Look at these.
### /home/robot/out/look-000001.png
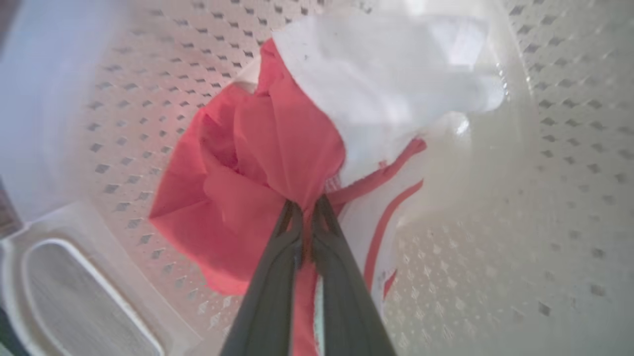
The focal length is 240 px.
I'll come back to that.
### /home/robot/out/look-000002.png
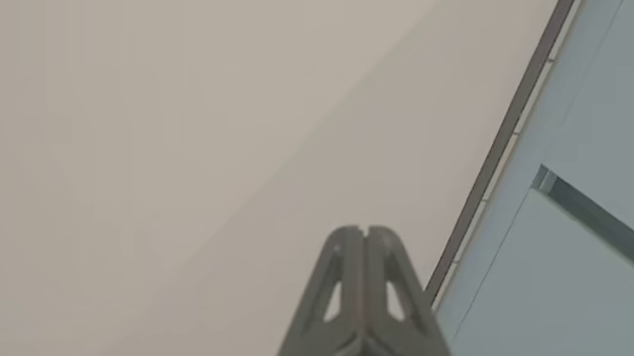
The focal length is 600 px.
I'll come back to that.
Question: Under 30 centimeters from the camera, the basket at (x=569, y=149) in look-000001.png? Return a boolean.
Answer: true

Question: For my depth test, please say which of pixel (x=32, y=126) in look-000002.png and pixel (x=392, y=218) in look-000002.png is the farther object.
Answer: pixel (x=392, y=218) in look-000002.png

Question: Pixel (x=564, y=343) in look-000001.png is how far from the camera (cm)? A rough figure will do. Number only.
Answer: 23

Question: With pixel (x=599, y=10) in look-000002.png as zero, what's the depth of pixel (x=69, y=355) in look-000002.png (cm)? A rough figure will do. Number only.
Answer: 13

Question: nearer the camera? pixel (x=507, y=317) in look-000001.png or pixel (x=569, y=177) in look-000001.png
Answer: pixel (x=569, y=177) in look-000001.png

